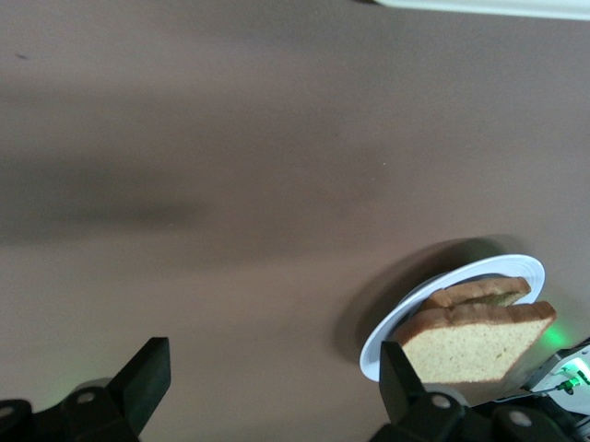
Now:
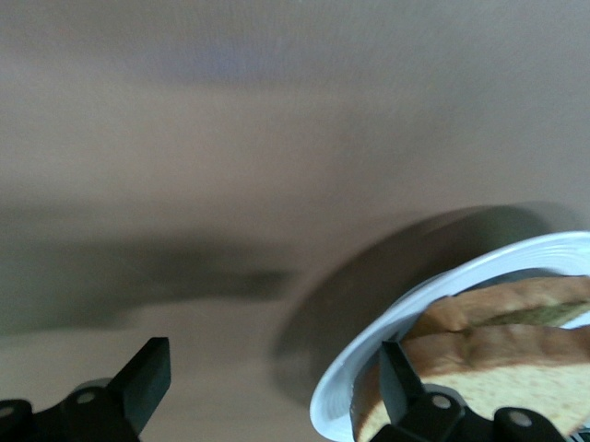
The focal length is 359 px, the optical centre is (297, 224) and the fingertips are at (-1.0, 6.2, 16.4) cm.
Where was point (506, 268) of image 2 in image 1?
[474, 273]
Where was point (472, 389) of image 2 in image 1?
[453, 337]
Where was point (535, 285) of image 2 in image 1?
[490, 283]
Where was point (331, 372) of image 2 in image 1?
[372, 336]
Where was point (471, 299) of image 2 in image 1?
[454, 290]
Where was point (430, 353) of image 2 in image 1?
[431, 317]
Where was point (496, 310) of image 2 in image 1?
[467, 296]
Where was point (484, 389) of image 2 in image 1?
[459, 337]
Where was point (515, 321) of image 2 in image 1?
[478, 302]
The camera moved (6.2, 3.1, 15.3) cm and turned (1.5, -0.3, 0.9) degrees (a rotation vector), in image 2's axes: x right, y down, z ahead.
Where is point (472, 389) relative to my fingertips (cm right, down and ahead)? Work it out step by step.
Match in image 1: (453, 337)
Lens distortion: small
Corrected for the turn = (453, 337) rotated by (-1.5, 0.3, -0.9) degrees = (458, 345)
Parallax in y = 345 - 389 = -44 px
Pixels from centre = 345 - 224 = 121 px
Depth = (focal length · move down - pixels from centre · move ahead) / parallax = (359 · 3.1 - 121 · 15.3) / (-44) = (1112.9 - 1851.3) / (-44) = -738.4 / (-44) = 16.8 cm
Right of the camera = (x - centre x) · depth / focal length = (472 - 297) · 16.8 / 359 = 8.2 cm
Down from the camera = (y - centre y) · depth / focal length = (389 - 224) · 16.8 / 359 = 7.7 cm
Offset = (right, down, depth) - fingertips = (8.2, 7.7, 16.8) - (-1.0, 6.2, 16.4) = (9.2, 1.5, 0.4) cm
Is that point where the fingertips would close? no
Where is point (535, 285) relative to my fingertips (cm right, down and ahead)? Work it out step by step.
Match in image 1: (490, 283)
Lens distortion: small
Corrected for the turn = (490, 283) rotated by (-1.5, 0.3, -0.9) degrees = (494, 290)
Parallax in x = 494 - 535 = -41 px
Pixels from centre = 494 - 297 = 197 px
Depth = (focal length · move right - pixels from centre · move ahead) / parallax = (359 · 6.2 - 197 · 15.3) / (-41) = (2225.8 - 3014.1) / (-41) = -788.3 / (-41) = 19.2 cm
Right of the camera = (x - centre x) · depth / focal length = (535 - 297) · 19.2 / 359 = 12.7 cm
Down from the camera = (y - centre y) · depth / focal length = (285 - 224) · 19.2 / 359 = 3.3 cm
Offset = (right, down, depth) - fingertips = (12.7, 3.3, 19.2) - (-1.0, 6.2, 16.4) = (13.7, -2.9, 2.8) cm
Is that point where the fingertips would close? no
